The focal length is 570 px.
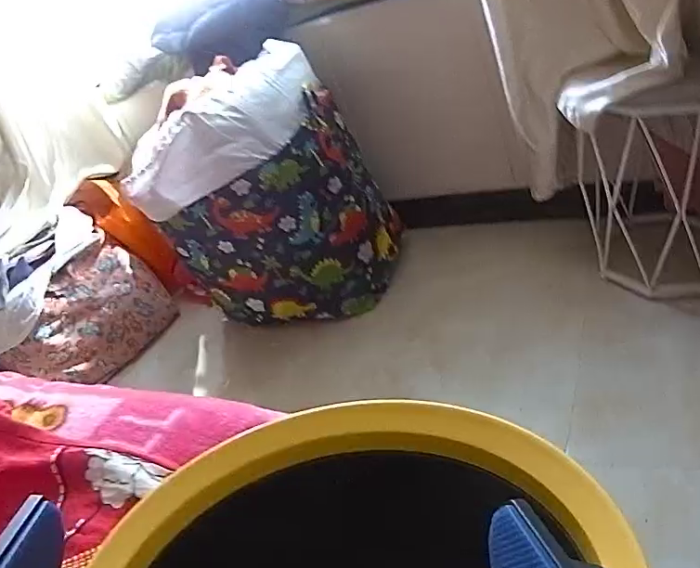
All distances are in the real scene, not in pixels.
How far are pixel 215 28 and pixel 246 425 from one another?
1285 mm

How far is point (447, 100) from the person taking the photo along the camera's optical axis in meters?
1.352

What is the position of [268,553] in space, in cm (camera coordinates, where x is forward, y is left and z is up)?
(31.3, 4.6, -16.2)

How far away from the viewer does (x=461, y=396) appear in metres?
1.047

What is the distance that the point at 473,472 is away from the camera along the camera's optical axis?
0.911 feet

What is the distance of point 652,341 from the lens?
3.216 feet

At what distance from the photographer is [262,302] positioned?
136.2cm

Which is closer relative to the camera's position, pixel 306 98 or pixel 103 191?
pixel 306 98

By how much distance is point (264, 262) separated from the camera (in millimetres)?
1270

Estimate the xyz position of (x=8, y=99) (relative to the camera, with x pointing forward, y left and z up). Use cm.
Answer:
(153.6, 107.0, 63.4)

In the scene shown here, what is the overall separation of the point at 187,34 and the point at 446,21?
730mm

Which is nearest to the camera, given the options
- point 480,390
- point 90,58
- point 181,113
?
point 480,390

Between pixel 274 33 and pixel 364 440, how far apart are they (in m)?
1.298

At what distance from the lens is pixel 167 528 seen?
0.274 meters

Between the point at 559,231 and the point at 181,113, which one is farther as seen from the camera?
the point at 559,231

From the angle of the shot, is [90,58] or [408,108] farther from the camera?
[90,58]

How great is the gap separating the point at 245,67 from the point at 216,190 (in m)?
0.323

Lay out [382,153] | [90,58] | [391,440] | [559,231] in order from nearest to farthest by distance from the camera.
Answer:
1. [391,440]
2. [559,231]
3. [382,153]
4. [90,58]

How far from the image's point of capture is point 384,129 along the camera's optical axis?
1.456m

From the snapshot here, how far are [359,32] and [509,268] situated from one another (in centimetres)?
67.6

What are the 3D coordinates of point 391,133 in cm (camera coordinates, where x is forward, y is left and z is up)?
(146.0, -11.3, 39.6)

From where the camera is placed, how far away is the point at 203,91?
1203 mm

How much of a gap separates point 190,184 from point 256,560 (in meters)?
0.968
